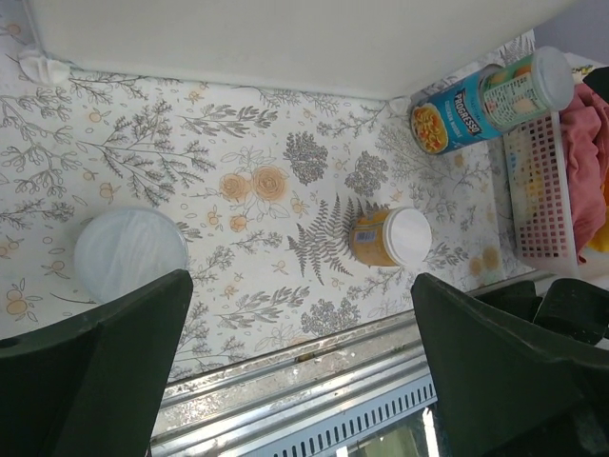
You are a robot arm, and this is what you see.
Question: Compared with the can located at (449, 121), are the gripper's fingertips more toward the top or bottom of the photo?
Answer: bottom

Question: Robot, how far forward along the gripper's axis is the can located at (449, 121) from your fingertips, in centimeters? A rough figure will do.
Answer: 32 centimeters

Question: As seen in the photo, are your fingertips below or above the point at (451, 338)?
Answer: above

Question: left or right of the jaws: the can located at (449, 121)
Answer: right

